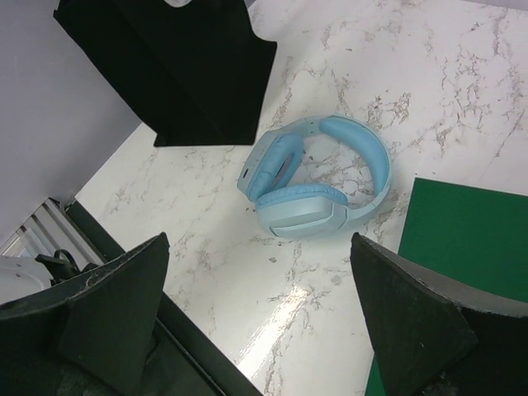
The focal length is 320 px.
[INFO] the green board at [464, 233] sideways correction: 22cm to the right
[INFO] fingertip plane to the green board: 11cm
